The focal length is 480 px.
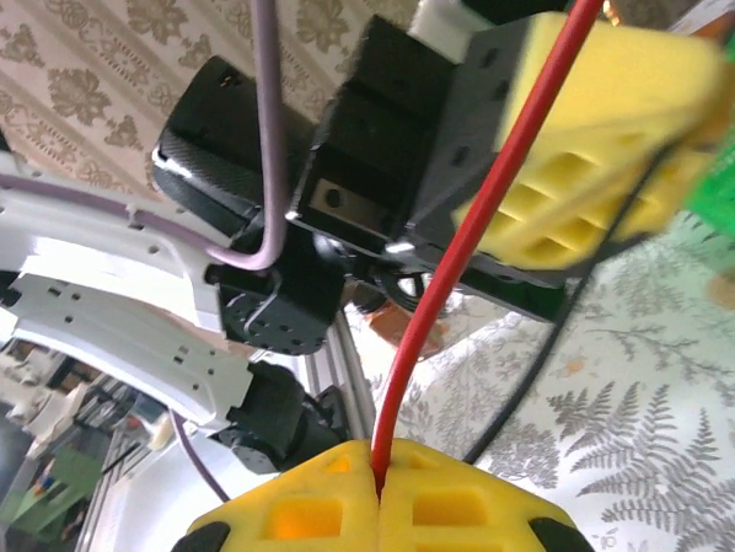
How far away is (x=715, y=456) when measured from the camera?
292 millimetres

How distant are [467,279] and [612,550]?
0.257m

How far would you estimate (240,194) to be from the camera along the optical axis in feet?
0.668

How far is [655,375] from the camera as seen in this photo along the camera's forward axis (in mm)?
348

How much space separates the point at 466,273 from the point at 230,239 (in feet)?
0.459

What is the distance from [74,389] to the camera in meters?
1.333

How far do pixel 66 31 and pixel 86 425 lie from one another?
105.3 centimetres

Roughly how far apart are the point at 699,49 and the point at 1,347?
420 mm

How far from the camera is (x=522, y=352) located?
1.452 feet

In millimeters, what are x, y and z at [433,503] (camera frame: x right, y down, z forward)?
(10, 34, 71)

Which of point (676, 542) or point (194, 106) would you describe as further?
point (676, 542)

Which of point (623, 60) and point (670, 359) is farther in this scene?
point (670, 359)

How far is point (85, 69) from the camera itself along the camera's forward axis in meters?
0.576

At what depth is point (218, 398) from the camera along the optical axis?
40.6 centimetres

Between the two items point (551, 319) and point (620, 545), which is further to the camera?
point (620, 545)

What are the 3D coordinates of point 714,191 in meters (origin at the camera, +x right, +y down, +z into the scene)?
(0.294, -0.072, 0.400)

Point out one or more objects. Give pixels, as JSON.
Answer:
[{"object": "red cable", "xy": [467, 234]}]

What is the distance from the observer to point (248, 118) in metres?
0.202
